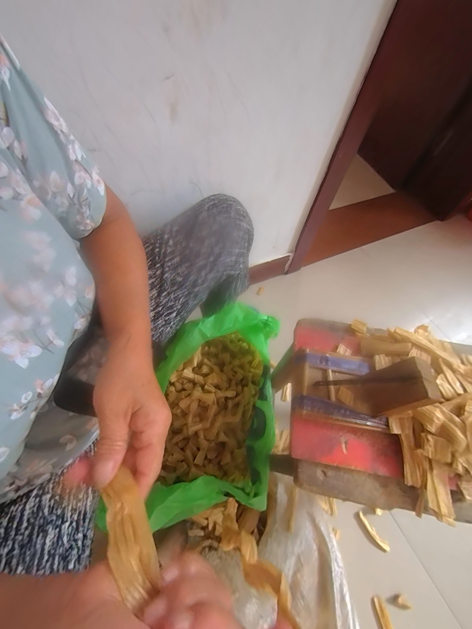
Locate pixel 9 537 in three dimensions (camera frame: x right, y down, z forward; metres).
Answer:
(-0.239, 0.236, 0.248)

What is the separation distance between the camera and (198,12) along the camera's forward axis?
0.982ft

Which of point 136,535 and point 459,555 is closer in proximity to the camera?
point 136,535

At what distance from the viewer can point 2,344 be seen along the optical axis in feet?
0.620

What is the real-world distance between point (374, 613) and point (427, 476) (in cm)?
54.3

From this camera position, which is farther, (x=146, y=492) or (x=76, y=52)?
(x=76, y=52)

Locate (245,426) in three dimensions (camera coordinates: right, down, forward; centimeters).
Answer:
(2.3, 26.0, 54.5)

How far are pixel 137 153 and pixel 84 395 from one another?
0.391m

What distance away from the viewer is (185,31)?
31.3 cm

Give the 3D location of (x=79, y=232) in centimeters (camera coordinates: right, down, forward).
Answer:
(-18.0, -9.5, 27.0)

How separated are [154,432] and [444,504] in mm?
306

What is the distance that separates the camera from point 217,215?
41.2 centimetres

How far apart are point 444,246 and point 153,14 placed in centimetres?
160.4

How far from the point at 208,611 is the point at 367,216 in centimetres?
152.5

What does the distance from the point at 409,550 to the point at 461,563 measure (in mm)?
134

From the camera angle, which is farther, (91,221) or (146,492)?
(91,221)

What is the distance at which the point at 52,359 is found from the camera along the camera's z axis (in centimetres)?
21.9

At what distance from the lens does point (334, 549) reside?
1.603 feet

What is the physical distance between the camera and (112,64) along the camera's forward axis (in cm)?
31.0

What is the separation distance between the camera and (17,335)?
0.197 meters

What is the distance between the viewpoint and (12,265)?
18.3 centimetres

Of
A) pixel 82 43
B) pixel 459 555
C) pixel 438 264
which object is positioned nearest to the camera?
pixel 82 43

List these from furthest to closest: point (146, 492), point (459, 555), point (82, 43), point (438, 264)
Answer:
point (438, 264)
point (459, 555)
point (82, 43)
point (146, 492)
